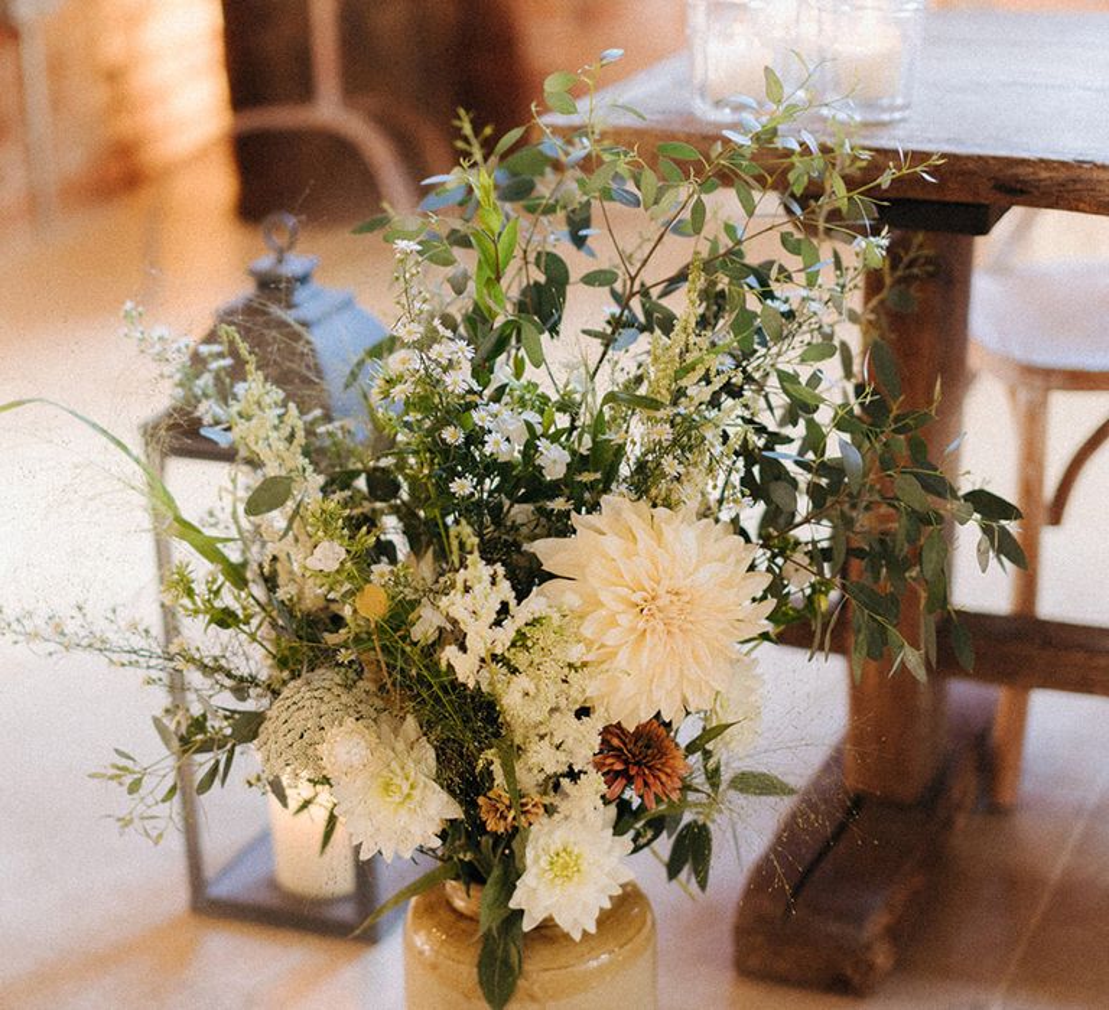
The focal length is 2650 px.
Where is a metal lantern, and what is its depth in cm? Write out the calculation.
Position in the image: (311, 381)
Opposite edges: (270, 924), (282, 214)
Apparent size = sqrt((282 - 270)^2 + (924 - 214)^2) = 710 px
Actual size ≈ 57.1 cm
Depth = focal length * actual size / apparent size = 2650 * 57.1 / 710 = 213.1 cm
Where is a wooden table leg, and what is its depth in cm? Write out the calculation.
Position in the image: (887, 740)
Opposite edges: (835, 983), (968, 238)
Apparent size = sqrt((968 - 835)^2 + (983 - 238)^2) = 757 px
Actual size ≈ 66.5 cm
Depth = focal length * actual size / apparent size = 2650 * 66.5 / 757 = 232.8 cm
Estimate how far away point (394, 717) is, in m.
1.734
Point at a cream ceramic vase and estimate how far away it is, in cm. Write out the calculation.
Position in the image: (546, 955)
Opposite edges: (405, 953), (656, 961)
Apparent size = sqrt((656 - 405)^2 + (961 - 953)^2) = 251 px
Actual size ≈ 17.0 cm
Depth = focal length * actual size / apparent size = 2650 * 17.0 / 251 = 179.5 cm
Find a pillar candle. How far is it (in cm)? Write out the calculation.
Position in the image: (305, 849)
Opposite edges: (286, 787), (331, 898)
Apparent size = sqrt((331 - 286)^2 + (898 - 787)^2) = 120 px
Actual size ≈ 10.3 cm
Depth = focal length * actual size / apparent size = 2650 * 10.3 / 120 = 227.5 cm
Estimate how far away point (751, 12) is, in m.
2.102
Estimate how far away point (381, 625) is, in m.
1.715
